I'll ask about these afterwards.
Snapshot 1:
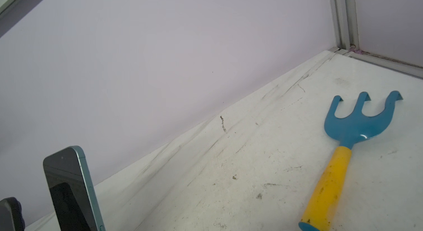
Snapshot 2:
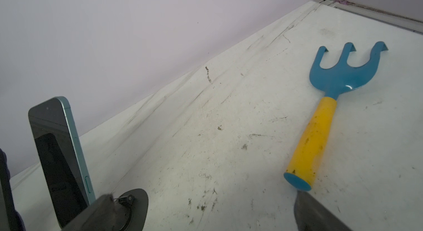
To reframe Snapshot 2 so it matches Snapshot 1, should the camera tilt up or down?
Up
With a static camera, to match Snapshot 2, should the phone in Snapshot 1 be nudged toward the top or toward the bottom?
Toward the top
